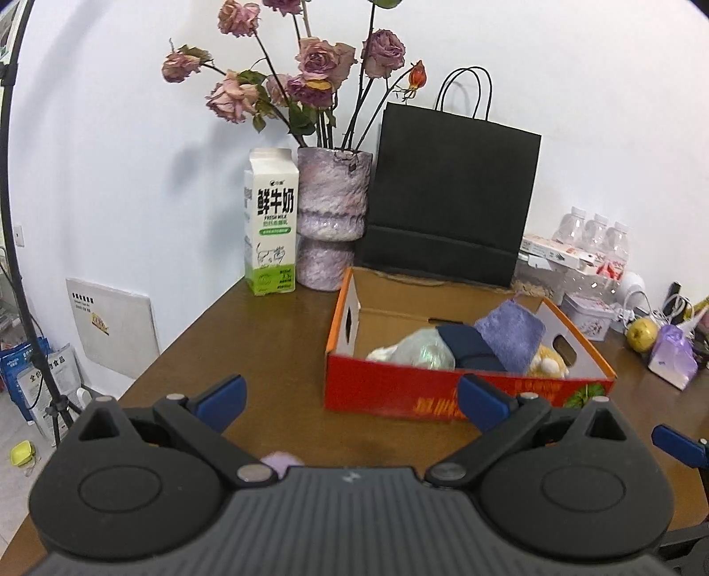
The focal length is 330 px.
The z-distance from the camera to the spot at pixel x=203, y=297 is 76.6 cm.
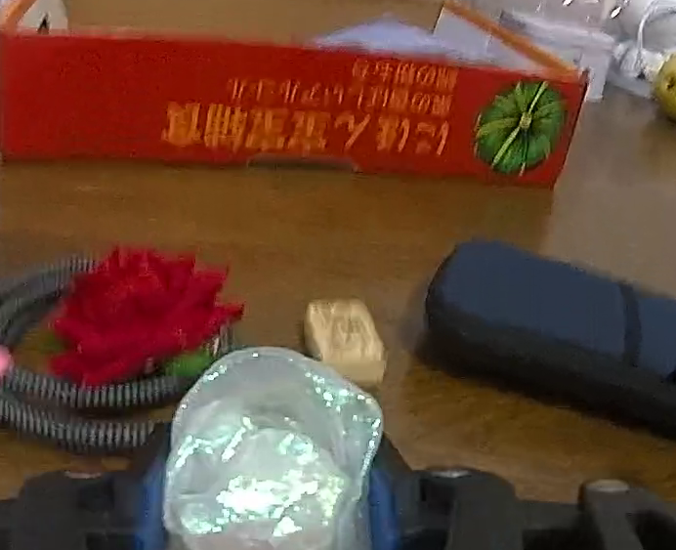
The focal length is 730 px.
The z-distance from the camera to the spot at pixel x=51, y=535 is 7.9 cm.
